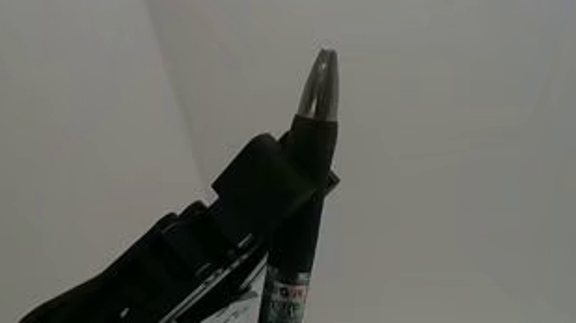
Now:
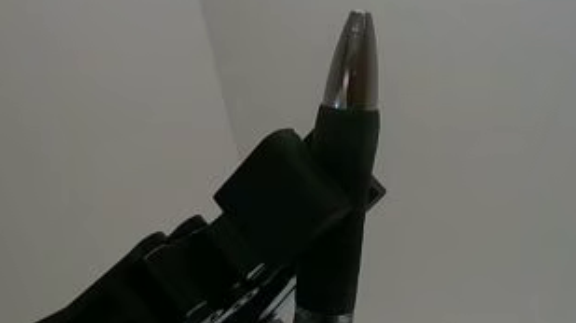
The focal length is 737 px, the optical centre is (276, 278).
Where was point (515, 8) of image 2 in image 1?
[442, 13]
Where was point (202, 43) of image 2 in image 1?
[153, 56]
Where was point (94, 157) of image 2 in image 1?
[56, 169]
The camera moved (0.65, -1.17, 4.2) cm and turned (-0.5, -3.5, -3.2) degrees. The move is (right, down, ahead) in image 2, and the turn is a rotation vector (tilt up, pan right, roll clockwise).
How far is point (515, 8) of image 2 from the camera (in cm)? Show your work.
In image 1: (442, 13)
Lens distortion: small
Without the rotation = (442, 13) rotated by (0.5, 3.5, 3.2) degrees = (506, 12)
Disparity in x = 506 - 515 = -9 px, too small to triangulate
Estimated depth ≈ 47.7 cm
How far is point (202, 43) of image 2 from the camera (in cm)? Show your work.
In image 1: (153, 56)
Lens distortion: small
Without the rotation = (153, 56) rotated by (0.5, 3.5, 3.2) degrees = (211, 45)
Disparity in x = 211 - 202 = 9 px, too small to triangulate
Estimated depth ≈ 76.9 cm
